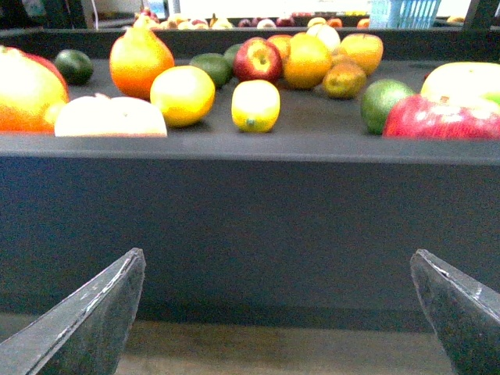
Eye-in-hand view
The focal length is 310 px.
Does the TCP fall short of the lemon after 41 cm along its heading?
no
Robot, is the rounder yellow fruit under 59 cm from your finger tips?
yes
